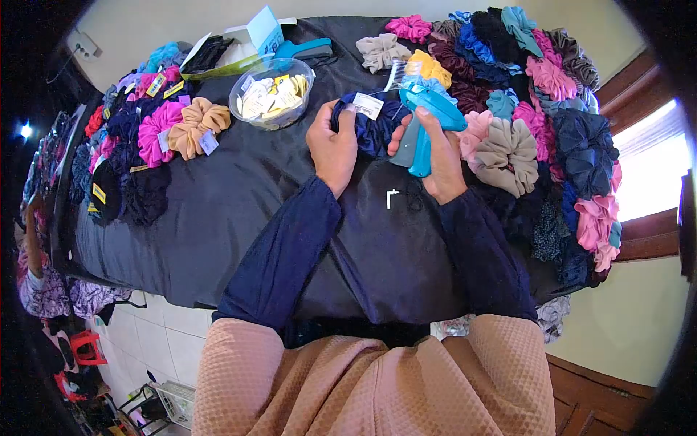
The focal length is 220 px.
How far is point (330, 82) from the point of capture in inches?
13.98

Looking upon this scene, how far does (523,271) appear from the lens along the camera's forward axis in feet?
0.835

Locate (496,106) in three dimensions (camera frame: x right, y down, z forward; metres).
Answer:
(0.252, -0.209, 0.295)

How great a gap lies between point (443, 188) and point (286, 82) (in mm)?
308

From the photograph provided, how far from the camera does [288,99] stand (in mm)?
310

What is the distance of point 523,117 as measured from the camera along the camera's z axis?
0.268 meters

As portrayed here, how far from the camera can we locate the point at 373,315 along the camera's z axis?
303mm

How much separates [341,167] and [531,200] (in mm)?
336

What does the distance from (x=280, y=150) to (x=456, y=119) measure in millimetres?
271

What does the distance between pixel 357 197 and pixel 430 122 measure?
15.1cm

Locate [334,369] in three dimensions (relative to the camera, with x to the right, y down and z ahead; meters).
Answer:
(-0.023, 0.168, 0.220)

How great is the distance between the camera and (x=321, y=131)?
0.886 ft

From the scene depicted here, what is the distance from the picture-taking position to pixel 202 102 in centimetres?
30.9

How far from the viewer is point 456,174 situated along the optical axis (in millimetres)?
265

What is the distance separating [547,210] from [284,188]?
0.468 meters

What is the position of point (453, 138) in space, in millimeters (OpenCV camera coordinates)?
(141, -124, 280)

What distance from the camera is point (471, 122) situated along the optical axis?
31.6 centimetres
